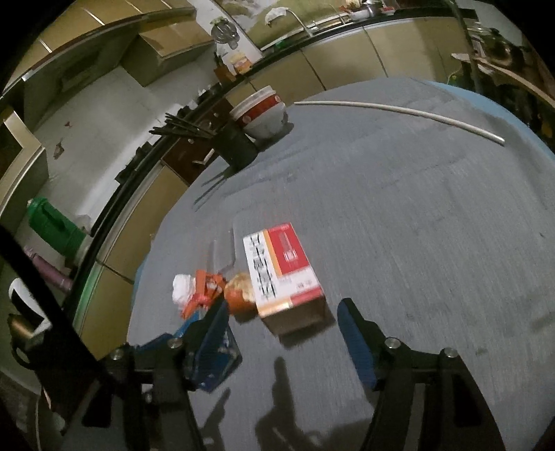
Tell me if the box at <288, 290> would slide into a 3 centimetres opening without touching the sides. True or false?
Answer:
false
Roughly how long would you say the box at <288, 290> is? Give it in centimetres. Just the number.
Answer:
9.1
